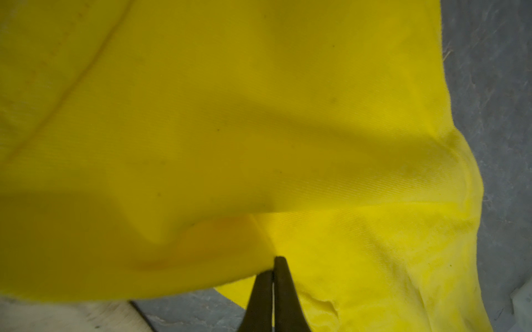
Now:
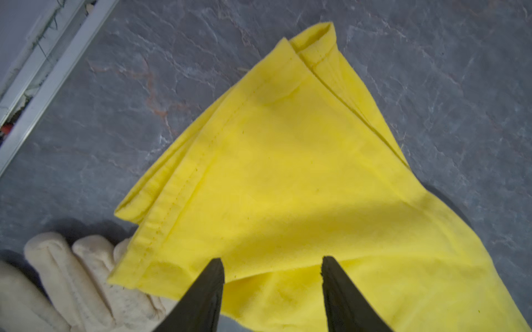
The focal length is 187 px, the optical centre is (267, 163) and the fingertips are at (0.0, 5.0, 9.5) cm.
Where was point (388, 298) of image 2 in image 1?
[383, 247]
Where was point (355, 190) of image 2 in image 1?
[382, 110]
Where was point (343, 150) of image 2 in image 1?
[380, 39]
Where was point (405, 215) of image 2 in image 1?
[431, 153]
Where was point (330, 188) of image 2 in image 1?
[351, 100]
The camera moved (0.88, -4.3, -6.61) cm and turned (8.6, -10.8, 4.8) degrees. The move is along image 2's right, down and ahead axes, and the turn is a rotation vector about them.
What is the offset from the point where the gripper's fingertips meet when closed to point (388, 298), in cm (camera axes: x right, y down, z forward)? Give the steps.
Same point in image 1: (383, 247)
Lens distortion: small
Corrected for the turn = (383, 247) rotated by (-8.6, 10.8, -4.8) degrees = (464, 287)
Parallax in x = 464 - 388 = 76 px
Pixels from centre = 464 - 267 = 197 px
Depth = (focal length * move right - pixels from centre * move ahead) / parallax = (187 * 0.88 - 197 * (-6.61)) / 76 = (164.56 - (-1302.17)) / 76 = 1466.73 / 76 = 19.3 cm
Right of the camera ~ 12.5 cm
Down from the camera ~ 13.1 cm
From the fingertips = (right, down, depth) - fingertips = (12.5, 13.1, 19.3) - (0.0, 5.0, 9.5) = (12.5, 8.1, 9.8) cm
Between the fingers? no
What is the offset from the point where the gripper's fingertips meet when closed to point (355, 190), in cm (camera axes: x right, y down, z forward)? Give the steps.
Same point in image 1: (382, 110)
Lens distortion: small
Corrected for the turn = (382, 110) rotated by (-8.6, 10.8, -4.8) degrees = (427, 122)
Parallax in x = 427 - 355 = 72 px
Pixels from centre = 427 - 267 = 160 px
Depth = (focal length * move right - pixels from centre * move ahead) / parallax = (187 * 0.88 - 160 * (-6.61)) / 72 = (164.56 - (-1057.6)) / 72 = 1222.16 / 72 = 17.0 cm
Right of the camera ~ 7.9 cm
Down from the camera ~ 2.3 cm
From the fingertips = (right, down, depth) - fingertips = (7.9, 2.3, 17.0) - (0.0, 5.0, 9.5) = (7.9, -2.7, 7.5) cm
Between the fingers? no
